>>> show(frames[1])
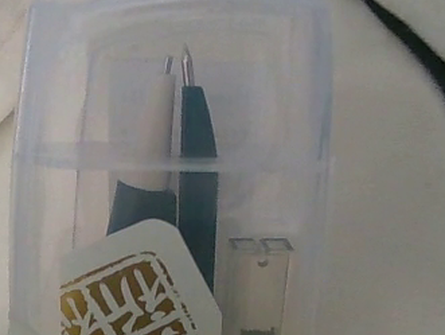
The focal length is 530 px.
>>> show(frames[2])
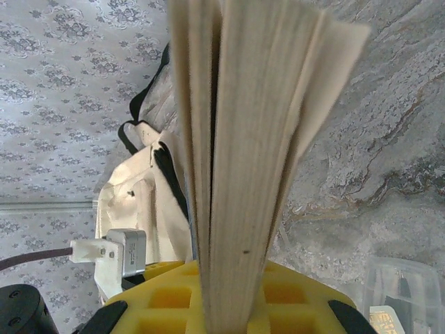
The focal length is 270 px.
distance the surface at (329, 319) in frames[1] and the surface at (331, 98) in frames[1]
8 cm
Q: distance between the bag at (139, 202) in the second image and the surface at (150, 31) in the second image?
30 cm
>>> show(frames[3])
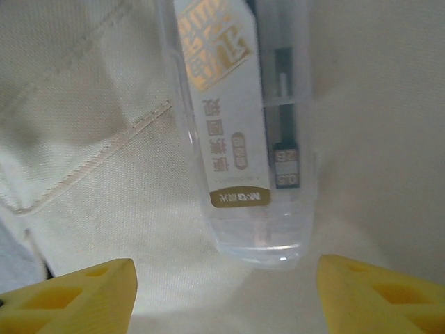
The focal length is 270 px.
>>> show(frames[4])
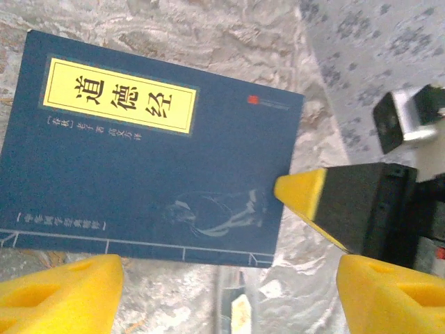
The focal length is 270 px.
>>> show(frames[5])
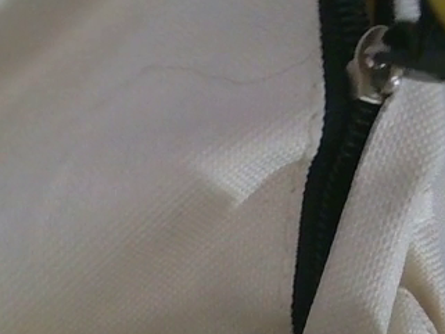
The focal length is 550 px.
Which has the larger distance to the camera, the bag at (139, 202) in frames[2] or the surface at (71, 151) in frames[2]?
the surface at (71, 151) in frames[2]
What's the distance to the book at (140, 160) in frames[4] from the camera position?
18 cm
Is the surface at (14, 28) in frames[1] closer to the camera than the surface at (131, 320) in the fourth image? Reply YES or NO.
YES
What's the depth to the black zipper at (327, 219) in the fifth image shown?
10 cm
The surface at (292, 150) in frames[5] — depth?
10 cm
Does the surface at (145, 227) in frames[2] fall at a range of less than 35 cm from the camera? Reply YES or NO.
NO
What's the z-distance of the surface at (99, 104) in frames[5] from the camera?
10 cm
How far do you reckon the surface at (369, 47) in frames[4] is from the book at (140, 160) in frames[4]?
40 cm
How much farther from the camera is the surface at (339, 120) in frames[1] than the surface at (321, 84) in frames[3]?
9 cm
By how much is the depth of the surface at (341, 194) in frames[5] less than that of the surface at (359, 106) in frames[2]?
13 cm
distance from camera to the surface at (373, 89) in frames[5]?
9 cm
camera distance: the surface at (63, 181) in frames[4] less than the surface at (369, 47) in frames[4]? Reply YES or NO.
YES
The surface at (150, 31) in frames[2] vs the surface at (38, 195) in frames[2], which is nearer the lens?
the surface at (150, 31) in frames[2]
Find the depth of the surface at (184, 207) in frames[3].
13 cm
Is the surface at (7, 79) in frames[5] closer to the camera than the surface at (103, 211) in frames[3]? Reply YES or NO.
YES
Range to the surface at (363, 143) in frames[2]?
22 cm
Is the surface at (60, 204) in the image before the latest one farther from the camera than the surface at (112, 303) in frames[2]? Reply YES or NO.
YES
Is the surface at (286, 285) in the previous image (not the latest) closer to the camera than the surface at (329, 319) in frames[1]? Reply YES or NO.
NO
